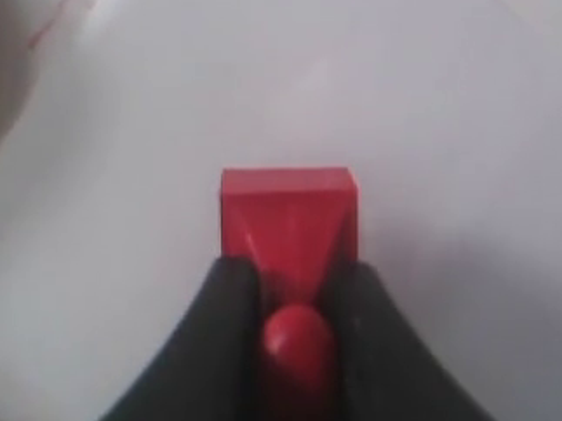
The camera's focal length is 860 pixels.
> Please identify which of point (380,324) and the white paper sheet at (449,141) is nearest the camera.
Point (380,324)
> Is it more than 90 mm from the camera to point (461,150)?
Yes
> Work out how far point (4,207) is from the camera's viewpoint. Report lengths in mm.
154 mm
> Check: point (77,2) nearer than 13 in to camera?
Yes
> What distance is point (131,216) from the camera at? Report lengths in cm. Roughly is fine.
16 cm
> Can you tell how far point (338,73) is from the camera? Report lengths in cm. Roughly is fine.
15 cm
